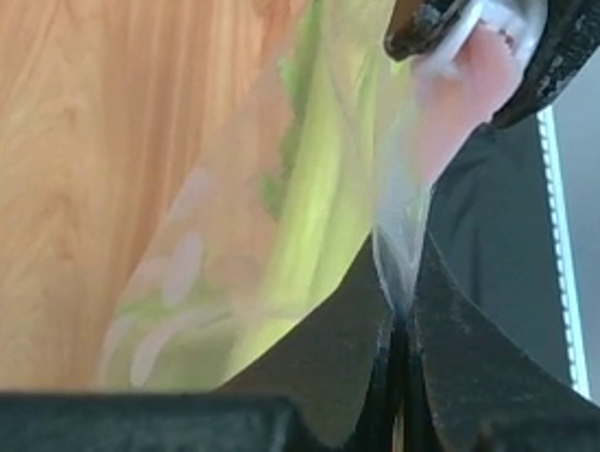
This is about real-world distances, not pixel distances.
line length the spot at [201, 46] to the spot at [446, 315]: 415 mm
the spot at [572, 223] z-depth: 538 mm
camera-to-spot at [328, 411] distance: 75 mm
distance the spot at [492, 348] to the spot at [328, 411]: 25 mm
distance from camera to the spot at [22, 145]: 436 mm
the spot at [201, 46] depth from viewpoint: 494 mm
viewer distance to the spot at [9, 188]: 426 mm
